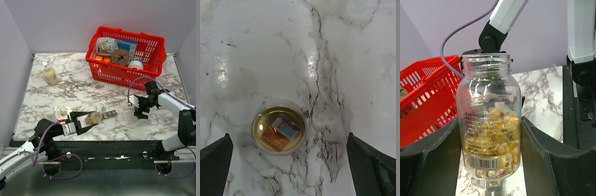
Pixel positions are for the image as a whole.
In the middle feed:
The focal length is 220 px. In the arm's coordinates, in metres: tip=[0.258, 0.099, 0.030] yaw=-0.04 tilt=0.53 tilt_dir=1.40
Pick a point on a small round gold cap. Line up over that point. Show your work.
Small round gold cap: pixel (279, 130)
Where the gripper would land: (288, 138)
Error right in the image ≈ -0.006 m
Error up in the image ≈ 0.007 m
Image right, in the arm's axes = (cos(yaw), sin(yaw)) = (cos(-0.04), sin(-0.04)) = (0.999, -0.040)
Image up, in the arm's axes = (-sin(yaw), cos(yaw)) = (0.040, 0.999)
Move = error right × image right + error up × image up = -0.006 × (0.999, -0.040) + 0.007 × (0.040, 0.999) = (-0.006, 0.007) m
Goal = tip + move = (0.258, 0.099) + (-0.006, 0.007) = (0.252, 0.106) m
Distance to move = √((-0.006)² + 0.007²) = 0.009 m
Lined up before the move (within 0.02 m)? 0.009 < 0.02, so yes
